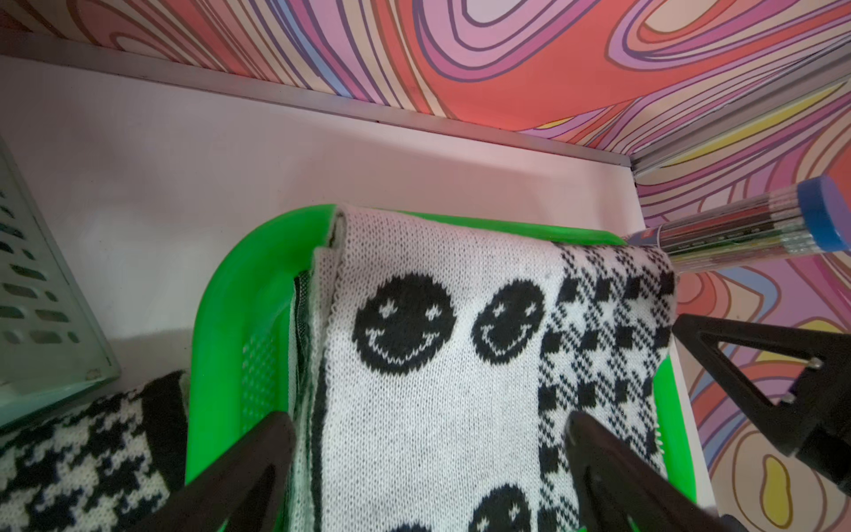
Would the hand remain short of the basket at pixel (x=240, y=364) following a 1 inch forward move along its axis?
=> yes
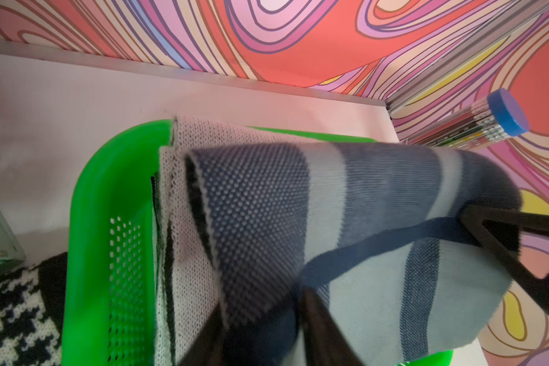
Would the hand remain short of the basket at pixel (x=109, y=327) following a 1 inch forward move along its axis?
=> no
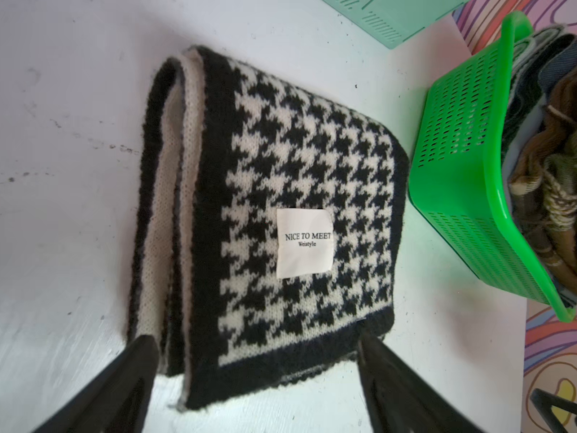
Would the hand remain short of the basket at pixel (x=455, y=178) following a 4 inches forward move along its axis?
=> yes
